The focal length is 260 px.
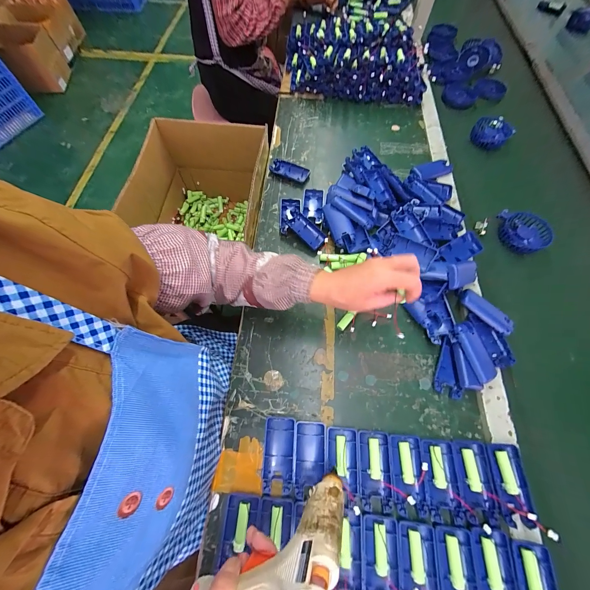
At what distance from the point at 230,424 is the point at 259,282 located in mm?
229

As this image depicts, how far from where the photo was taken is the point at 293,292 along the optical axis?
13.80 inches

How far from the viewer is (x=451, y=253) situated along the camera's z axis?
48.4 cm

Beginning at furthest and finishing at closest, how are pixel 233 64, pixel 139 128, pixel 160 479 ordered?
pixel 139 128, pixel 233 64, pixel 160 479

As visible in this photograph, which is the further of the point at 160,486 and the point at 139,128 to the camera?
the point at 139,128

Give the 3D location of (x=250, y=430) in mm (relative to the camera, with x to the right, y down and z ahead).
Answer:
(-68, 209, 395)

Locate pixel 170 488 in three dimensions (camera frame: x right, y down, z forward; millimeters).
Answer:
(-111, 172, 228)

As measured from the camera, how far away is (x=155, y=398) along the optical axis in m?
0.226

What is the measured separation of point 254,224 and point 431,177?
0.423m

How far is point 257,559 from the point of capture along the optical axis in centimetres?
25.8

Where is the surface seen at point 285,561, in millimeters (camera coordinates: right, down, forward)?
(-9, 242, 232)

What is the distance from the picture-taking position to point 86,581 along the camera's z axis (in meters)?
0.171

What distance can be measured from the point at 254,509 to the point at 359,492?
144 millimetres

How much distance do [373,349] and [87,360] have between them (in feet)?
1.267

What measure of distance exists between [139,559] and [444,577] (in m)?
0.352

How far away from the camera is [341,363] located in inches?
17.08

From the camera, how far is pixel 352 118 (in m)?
0.700

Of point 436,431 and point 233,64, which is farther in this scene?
point 233,64

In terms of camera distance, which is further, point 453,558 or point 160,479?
point 453,558

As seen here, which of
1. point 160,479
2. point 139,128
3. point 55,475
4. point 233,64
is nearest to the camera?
point 55,475

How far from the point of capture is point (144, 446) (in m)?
0.208

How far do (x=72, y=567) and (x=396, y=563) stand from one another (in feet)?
1.149

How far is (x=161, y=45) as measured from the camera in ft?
6.338
